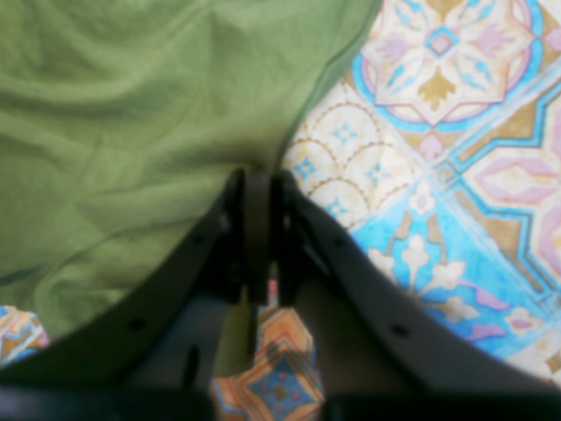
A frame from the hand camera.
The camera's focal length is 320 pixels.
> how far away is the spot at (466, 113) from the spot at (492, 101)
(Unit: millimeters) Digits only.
13
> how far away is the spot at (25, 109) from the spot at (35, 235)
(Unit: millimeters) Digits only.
80
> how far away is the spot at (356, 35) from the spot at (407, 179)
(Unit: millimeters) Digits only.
81
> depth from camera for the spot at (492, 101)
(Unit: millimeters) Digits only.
161
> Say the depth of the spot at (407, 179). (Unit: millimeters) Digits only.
170
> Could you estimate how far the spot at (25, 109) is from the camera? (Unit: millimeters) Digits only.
193
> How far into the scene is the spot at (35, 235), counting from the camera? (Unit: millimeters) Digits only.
193
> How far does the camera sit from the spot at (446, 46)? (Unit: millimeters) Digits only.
166
